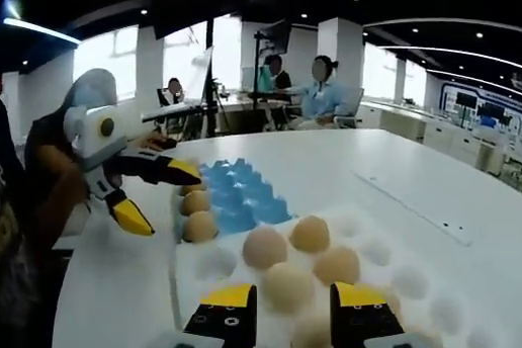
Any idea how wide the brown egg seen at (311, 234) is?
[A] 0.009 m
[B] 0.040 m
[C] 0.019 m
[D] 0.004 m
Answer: B
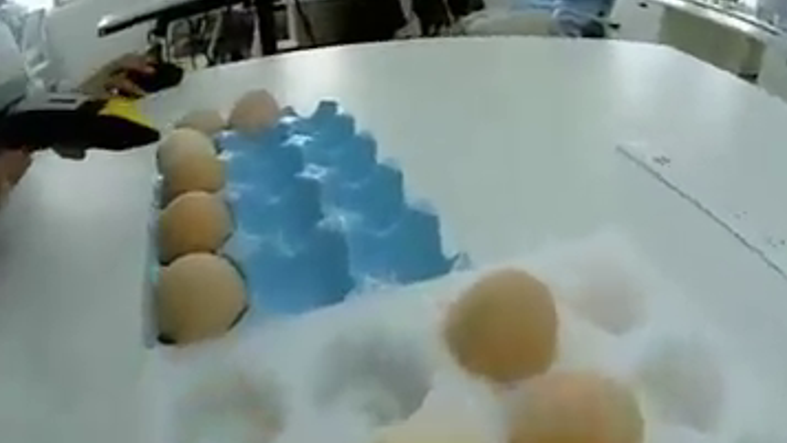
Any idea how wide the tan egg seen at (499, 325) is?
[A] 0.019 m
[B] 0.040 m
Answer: B
